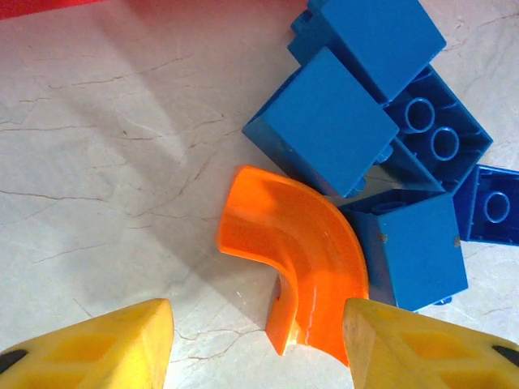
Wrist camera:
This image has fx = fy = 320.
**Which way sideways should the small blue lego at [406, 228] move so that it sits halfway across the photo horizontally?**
left

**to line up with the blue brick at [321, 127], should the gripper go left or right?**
right

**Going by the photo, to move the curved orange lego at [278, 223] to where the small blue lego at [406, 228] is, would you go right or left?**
right

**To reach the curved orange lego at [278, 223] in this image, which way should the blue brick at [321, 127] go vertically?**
down

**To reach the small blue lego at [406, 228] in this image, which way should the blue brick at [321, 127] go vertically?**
down

